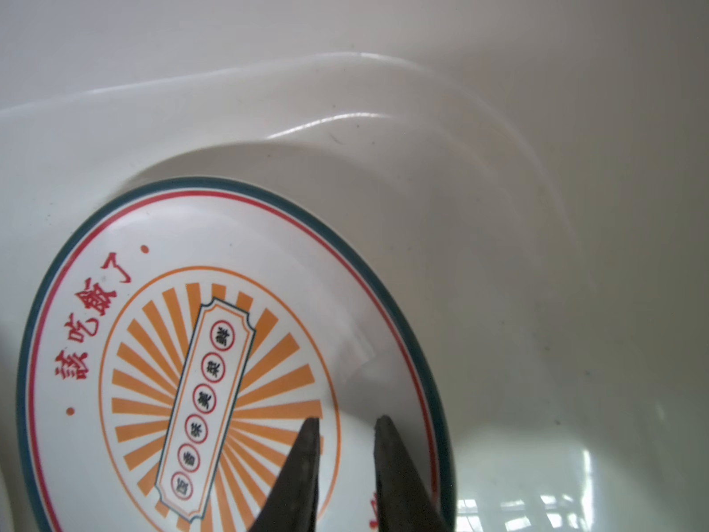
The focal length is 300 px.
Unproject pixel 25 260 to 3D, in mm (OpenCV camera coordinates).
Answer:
(-161, -3, 142)

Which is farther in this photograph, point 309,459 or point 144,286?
point 144,286

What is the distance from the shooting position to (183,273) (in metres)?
0.116

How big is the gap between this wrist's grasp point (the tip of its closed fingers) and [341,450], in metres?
0.012

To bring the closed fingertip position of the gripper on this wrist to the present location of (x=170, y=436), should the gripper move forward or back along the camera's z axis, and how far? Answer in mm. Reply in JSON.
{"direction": "forward", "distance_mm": 29}

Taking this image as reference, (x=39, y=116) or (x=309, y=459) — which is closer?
(x=309, y=459)

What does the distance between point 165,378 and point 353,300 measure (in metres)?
0.089

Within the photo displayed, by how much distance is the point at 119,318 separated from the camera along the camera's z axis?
0.126 metres

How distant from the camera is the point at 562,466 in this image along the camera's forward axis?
3.78 inches

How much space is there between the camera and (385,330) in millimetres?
96

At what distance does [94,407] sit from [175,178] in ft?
0.348

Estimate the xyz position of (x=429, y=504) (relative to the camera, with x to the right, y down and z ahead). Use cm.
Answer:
(1.6, 4.7, 6.4)

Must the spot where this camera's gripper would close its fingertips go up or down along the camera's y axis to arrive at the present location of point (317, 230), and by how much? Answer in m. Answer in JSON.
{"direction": "up", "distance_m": 0.060}

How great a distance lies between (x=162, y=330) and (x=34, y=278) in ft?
0.275

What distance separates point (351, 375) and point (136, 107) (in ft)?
0.408

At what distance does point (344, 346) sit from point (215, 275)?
5.5 cm

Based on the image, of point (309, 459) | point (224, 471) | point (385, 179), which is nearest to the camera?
point (309, 459)

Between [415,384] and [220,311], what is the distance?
7.5 cm

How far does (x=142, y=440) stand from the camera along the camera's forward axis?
0.128 meters

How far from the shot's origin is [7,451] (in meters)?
0.157

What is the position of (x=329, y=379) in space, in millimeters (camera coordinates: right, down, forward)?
(-8, 36, 103)

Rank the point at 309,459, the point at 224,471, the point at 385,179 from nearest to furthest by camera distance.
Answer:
the point at 309,459, the point at 385,179, the point at 224,471

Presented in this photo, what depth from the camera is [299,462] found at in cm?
7.5

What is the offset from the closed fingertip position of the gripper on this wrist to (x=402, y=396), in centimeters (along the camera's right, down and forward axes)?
(1.9, -1.0, 0.1)

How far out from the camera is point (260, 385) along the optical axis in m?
0.111

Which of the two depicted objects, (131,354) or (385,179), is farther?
(131,354)

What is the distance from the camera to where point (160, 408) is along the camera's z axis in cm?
12.5
